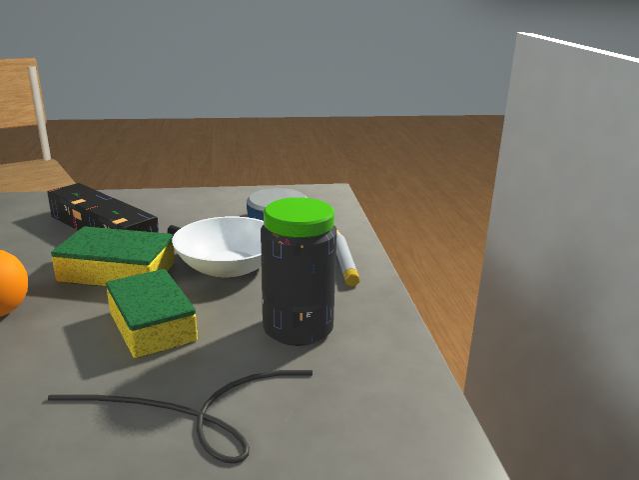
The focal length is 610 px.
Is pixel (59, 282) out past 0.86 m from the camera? no
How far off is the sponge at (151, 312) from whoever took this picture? around 0.550 m
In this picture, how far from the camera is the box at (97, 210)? around 0.762 m
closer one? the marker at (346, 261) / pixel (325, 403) pixel (325, 403)
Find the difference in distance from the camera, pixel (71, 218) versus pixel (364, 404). around 0.304 m
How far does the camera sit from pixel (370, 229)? around 0.823 m
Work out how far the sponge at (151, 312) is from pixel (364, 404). around 0.209 m
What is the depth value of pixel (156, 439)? around 0.454 m
